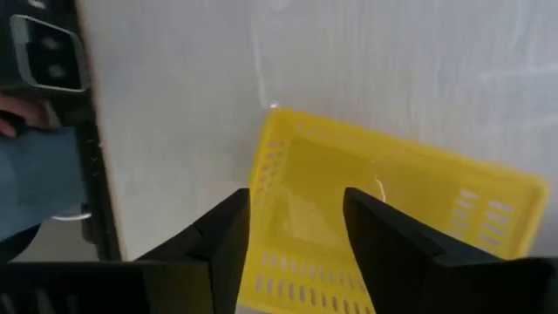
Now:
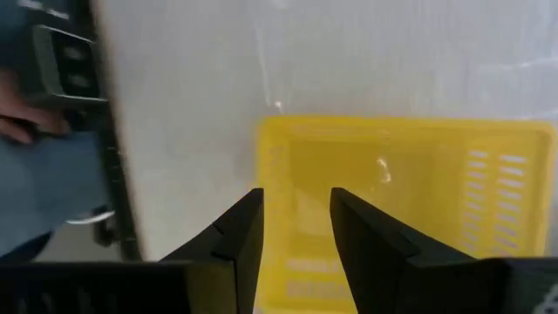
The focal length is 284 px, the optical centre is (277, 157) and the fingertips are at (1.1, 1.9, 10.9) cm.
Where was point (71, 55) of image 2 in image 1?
[50, 46]
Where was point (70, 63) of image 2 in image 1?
[50, 54]
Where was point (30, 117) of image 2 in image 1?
[12, 109]
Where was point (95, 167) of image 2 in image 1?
[75, 160]
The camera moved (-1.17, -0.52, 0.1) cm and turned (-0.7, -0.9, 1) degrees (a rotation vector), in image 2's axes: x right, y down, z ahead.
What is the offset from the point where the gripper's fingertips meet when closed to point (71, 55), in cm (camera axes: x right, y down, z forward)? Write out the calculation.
In image 1: (50, 46)
Lens distortion: small
Without the rotation = (50, 46) rotated by (0.7, 0.9, -1) degrees = (54, 47)
Shift in x = 54 − 71 = -17 px
Pixels from centre = 54 − 277 = -223 px
Depth = (focal length × move right − pixels from centre × move ahead) / shift = (284 × (-1.17) − (-223) × 0.1) / (-17) = (-332.28 − (-22.3)) / (-17) = -309.98 / (-17) = 18.2 cm
Right of the camera = (x − centre x) × depth / focal length = (71 − 277) × 18.2 / 284 = -13.2 cm
Down from the camera = (y − centre y) × depth / focal length = (55 − 157) × 18.2 / 284 = -6.5 cm
From the fingertips = (right, down, depth) − fingertips = (-13.2, -6.5, 18.2) − (1.1, 1.9, 10.9) = (-14.3, -8.4, 7.3) cm
Is that point where the fingertips would close? no
